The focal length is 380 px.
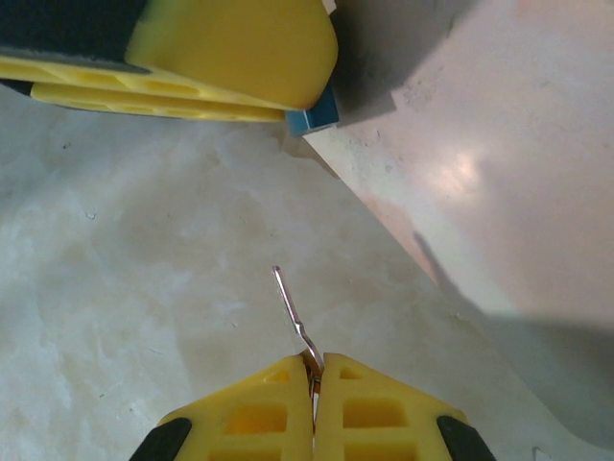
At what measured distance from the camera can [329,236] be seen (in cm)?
17.1

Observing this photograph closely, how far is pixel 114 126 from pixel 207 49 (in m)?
0.20

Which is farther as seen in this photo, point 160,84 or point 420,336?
point 420,336

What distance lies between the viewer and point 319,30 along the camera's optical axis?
69 millimetres

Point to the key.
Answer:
(285,298)

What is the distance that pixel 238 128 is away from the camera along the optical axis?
0.20 metres

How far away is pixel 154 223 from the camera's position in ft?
0.63

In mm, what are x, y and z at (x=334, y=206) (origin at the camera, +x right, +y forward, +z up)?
(13, 176, 13)

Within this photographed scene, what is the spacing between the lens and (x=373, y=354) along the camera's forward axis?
148 mm

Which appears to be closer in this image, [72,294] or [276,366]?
[276,366]

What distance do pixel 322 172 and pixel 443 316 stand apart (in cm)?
8.5

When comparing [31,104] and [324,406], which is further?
[31,104]

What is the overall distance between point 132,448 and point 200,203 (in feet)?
0.37

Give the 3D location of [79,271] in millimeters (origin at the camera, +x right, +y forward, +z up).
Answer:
(-116, 190, -19)

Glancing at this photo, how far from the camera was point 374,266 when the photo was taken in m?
0.16

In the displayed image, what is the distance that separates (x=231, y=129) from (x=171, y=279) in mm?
86

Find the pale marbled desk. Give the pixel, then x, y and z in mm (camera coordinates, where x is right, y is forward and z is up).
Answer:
[115, 240], at (-99, 193, -3)

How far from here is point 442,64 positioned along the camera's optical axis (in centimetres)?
7.2

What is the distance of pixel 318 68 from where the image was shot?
0.07 meters
